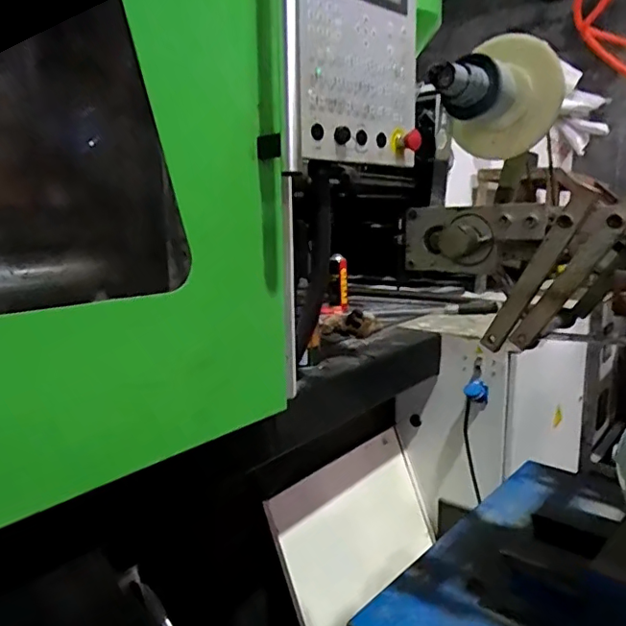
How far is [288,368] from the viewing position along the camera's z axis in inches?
34.59

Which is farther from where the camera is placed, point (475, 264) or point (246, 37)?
point (246, 37)

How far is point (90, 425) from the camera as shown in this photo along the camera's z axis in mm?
705

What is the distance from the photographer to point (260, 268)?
0.83 m

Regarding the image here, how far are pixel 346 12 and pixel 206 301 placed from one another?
1.760 ft

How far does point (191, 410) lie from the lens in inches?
30.92

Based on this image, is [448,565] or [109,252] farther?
[109,252]

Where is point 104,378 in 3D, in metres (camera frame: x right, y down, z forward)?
(-0.258, 0.081, 0.671)

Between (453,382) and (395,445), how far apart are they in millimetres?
257

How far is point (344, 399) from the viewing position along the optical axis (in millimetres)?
1119

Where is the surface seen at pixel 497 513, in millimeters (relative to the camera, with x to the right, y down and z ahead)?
(305, 331, 897)

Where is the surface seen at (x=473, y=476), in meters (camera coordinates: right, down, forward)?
(0.429, 0.436, 1.448)

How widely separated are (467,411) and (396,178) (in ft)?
2.69

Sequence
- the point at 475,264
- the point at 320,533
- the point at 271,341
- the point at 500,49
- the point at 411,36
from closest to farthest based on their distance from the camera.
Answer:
1. the point at 475,264
2. the point at 500,49
3. the point at 271,341
4. the point at 411,36
5. the point at 320,533

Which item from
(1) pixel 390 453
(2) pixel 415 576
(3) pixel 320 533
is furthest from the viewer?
(1) pixel 390 453

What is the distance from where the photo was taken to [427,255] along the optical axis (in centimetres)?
59.3

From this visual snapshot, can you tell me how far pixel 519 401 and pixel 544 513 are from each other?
0.74m

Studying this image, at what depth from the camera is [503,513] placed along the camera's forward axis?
0.90 metres

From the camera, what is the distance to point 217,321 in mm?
747

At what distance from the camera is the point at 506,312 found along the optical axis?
1.762 ft

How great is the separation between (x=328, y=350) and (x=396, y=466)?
438 millimetres

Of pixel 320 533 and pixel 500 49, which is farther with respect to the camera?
pixel 320 533

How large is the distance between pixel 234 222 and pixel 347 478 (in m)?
0.79
